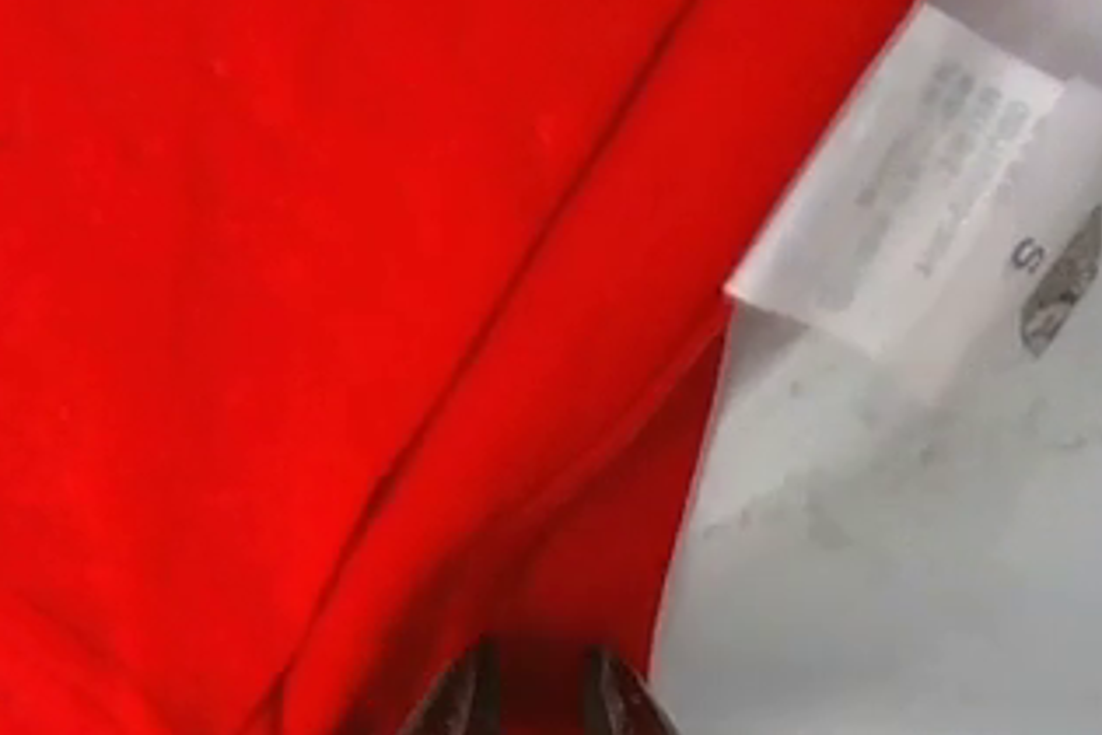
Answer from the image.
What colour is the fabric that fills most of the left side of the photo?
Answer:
The fabric is bright red.
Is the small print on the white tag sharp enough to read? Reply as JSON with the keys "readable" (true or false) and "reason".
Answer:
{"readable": false, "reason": "the print is blurry"}
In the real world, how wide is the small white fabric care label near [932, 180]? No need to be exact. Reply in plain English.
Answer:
Just about 1 in.
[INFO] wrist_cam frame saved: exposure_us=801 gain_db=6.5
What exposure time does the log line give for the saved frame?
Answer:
The log line gives an exposure time of 801 microseconds.
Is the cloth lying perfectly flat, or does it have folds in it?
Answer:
It has folds in it.
